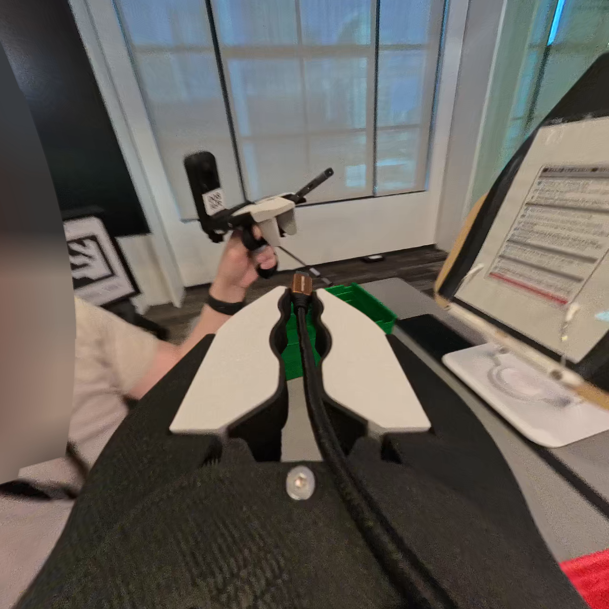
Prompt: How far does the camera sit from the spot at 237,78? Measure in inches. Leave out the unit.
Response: 93.9

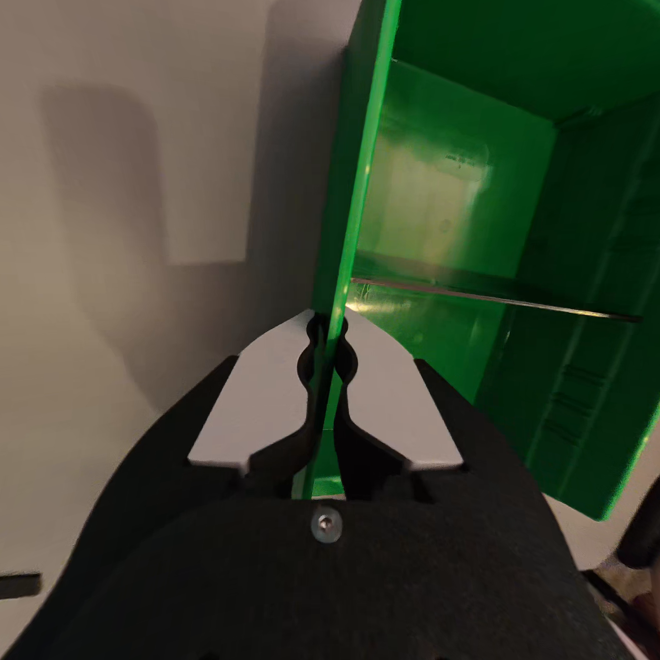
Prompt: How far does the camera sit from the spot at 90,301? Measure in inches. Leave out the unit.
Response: 6.6

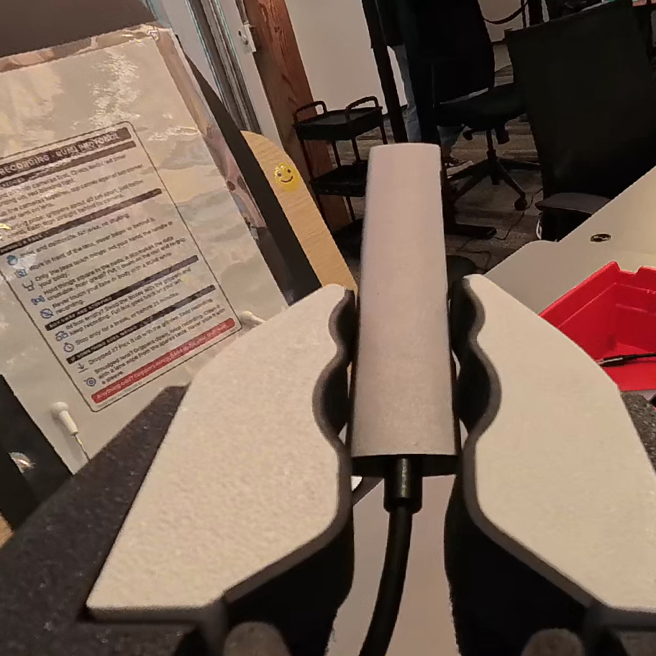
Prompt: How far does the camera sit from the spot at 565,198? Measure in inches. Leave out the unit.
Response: 51.8

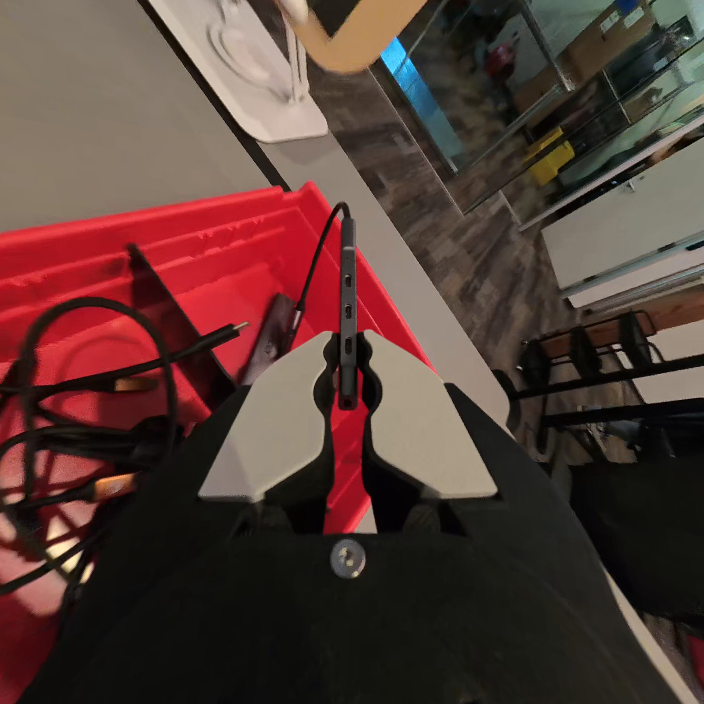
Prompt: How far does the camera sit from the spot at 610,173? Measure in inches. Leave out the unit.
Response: 107.5

